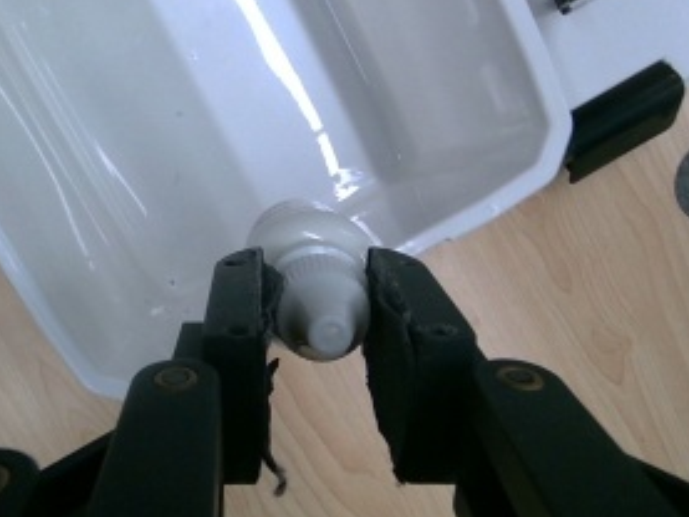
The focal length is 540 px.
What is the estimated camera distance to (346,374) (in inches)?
12.32

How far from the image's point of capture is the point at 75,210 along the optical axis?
26.9cm

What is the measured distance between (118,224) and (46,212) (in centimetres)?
3.6

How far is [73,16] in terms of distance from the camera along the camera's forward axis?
26.0 cm

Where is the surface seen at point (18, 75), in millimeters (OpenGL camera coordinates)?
(-166, 94, -257)

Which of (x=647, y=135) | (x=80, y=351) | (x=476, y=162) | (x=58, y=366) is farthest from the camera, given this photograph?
(x=647, y=135)

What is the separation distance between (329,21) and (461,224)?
0.17 metres

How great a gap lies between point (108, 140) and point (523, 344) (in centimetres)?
26.2

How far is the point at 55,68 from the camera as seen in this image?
0.26 metres

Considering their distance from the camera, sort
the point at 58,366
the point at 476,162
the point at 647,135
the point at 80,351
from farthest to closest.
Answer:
1. the point at 647,135
2. the point at 58,366
3. the point at 476,162
4. the point at 80,351

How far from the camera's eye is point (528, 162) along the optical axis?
0.18 metres

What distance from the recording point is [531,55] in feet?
0.59

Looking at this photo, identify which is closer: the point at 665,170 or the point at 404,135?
the point at 404,135

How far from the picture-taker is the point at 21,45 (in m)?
0.26

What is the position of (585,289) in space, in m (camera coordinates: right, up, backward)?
(0.140, -0.019, -0.339)

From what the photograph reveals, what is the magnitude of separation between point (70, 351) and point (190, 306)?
135 mm

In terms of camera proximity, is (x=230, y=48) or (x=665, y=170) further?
(x=665, y=170)

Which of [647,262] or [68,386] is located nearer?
[68,386]

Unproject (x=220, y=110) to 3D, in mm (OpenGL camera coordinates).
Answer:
(-66, 79, -281)

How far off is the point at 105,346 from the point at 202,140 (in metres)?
0.14

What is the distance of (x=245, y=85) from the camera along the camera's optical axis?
0.928 feet

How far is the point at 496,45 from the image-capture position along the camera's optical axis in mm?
193

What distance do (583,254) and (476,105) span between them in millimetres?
153
